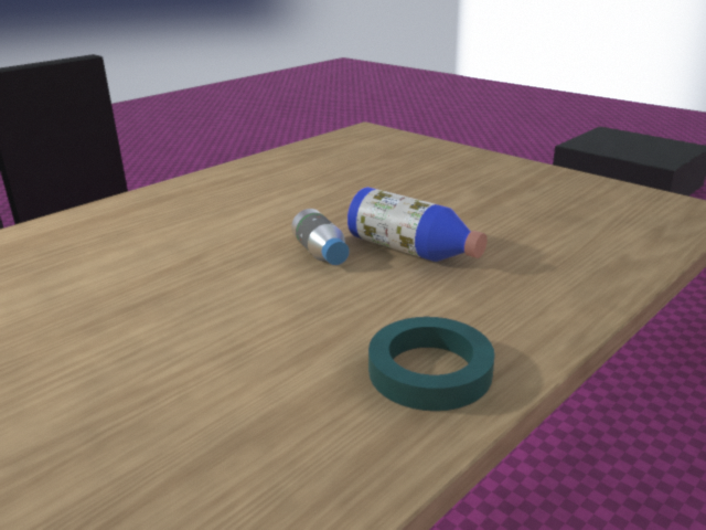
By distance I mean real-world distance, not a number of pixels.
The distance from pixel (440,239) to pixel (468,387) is 250mm.
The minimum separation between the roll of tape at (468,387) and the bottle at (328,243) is 164mm.
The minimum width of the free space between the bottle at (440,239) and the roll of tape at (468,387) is 138mm.
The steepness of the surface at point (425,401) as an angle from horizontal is 90 degrees.
